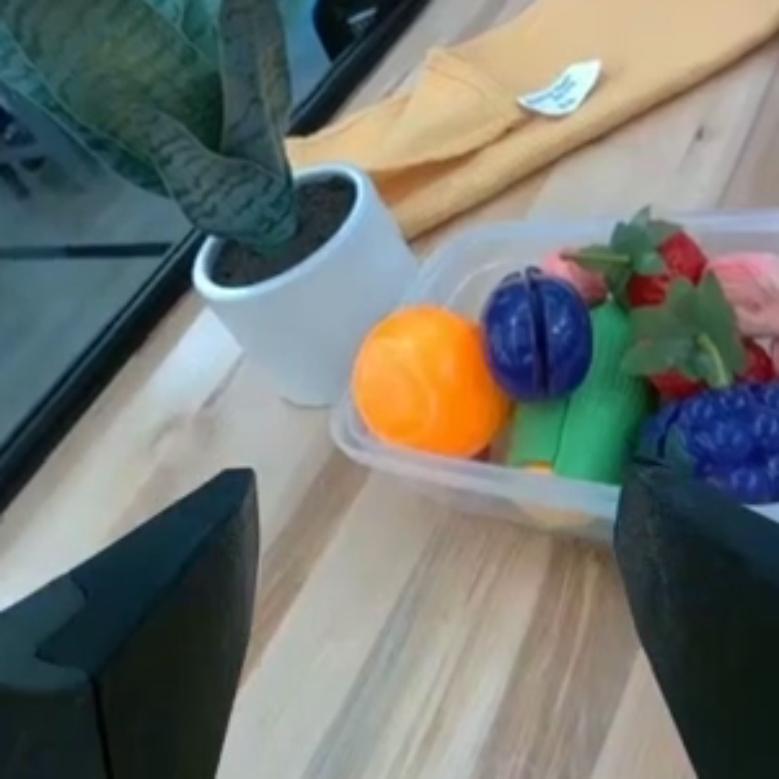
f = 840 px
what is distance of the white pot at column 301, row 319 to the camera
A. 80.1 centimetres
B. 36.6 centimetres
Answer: B
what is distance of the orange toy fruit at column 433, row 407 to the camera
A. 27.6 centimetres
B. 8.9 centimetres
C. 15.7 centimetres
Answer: A
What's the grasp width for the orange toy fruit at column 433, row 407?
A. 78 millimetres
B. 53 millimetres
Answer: B
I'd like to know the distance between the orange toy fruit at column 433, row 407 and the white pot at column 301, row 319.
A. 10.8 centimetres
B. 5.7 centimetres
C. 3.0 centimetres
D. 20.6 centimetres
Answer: A
